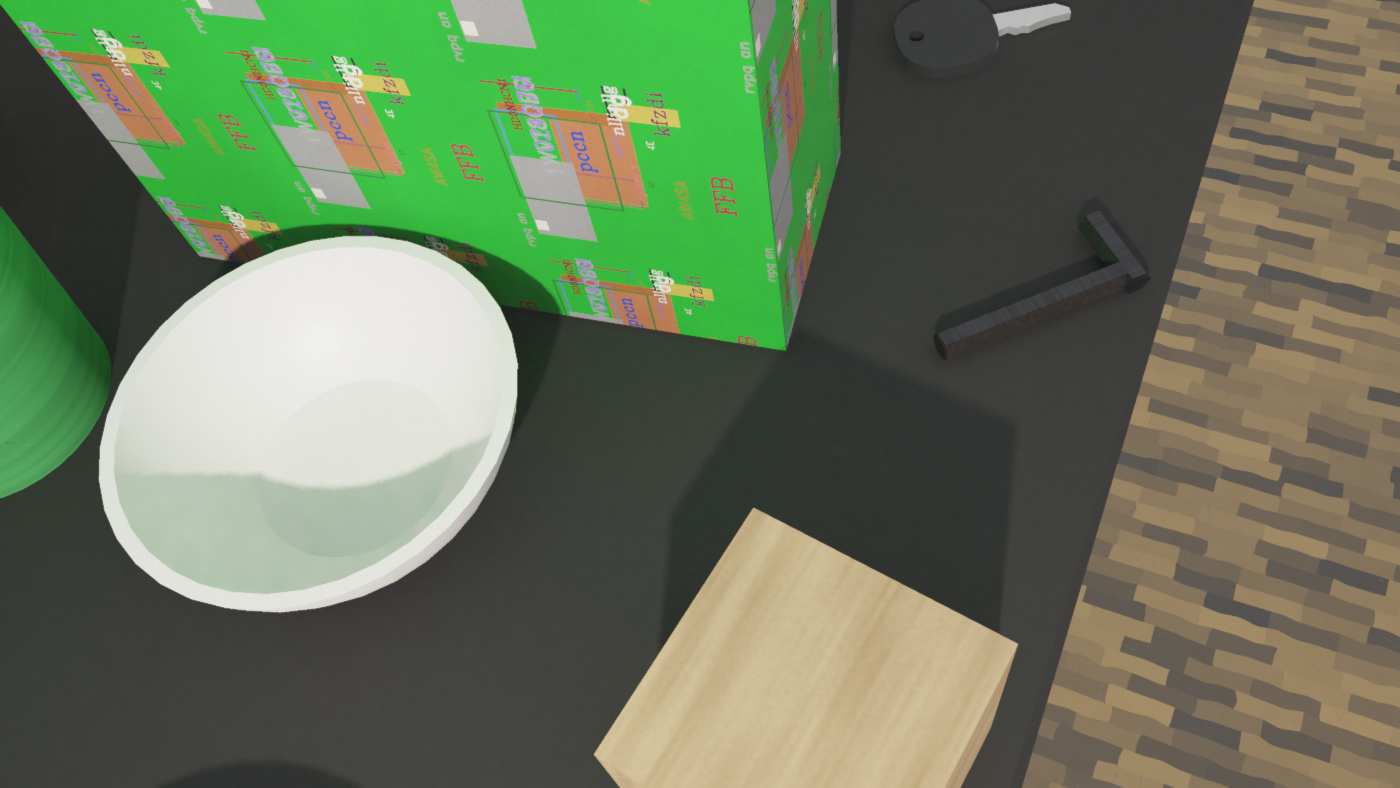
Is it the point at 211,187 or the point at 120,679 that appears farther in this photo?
the point at 211,187

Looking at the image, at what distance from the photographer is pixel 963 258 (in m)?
0.27

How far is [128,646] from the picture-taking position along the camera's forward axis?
245mm

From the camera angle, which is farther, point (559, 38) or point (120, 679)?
point (120, 679)

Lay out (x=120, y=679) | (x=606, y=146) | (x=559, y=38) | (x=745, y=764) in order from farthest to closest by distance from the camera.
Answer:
1. (x=120, y=679)
2. (x=606, y=146)
3. (x=559, y=38)
4. (x=745, y=764)

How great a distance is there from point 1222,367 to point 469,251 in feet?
3.09

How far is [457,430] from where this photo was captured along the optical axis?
256 millimetres

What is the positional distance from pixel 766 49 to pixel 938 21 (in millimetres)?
126

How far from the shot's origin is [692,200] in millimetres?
224

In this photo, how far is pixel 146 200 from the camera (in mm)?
310

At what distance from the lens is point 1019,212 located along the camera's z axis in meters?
0.27

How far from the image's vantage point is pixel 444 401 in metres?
0.26

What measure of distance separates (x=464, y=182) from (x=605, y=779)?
0.393 ft

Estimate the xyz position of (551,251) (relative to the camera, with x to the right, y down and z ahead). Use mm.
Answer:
(-32, -30, 252)

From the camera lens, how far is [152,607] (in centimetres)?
24.9

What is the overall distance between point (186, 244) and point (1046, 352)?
21.3cm

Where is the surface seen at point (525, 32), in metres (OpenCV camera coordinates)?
(-0.029, -0.060, 0.197)
